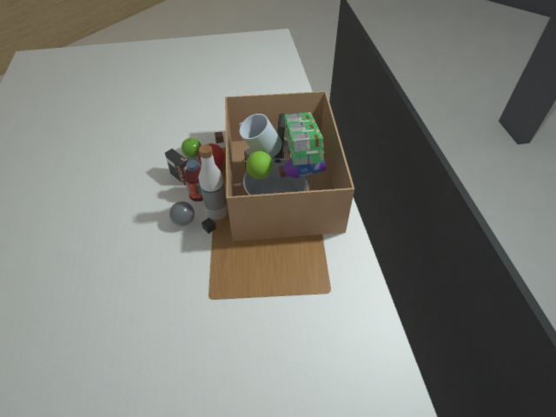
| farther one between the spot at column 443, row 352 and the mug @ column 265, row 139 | spot at column 443, row 352 |
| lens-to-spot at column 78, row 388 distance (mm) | 836 |
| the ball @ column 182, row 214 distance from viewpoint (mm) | 1059 |
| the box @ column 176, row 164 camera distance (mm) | 1155 |
